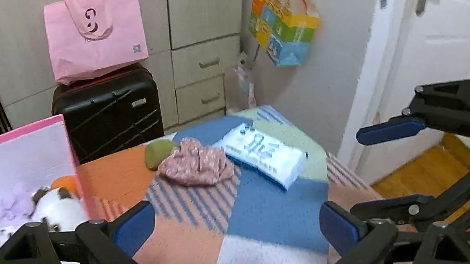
the blue-and-white tissue pack longest visible dimension: 123 mm.
the pink box/the black suitcase farther from lens: The black suitcase.
distance from the pink floral cloth at <192, 162> to the pink box at <35, 154>: 217 mm.
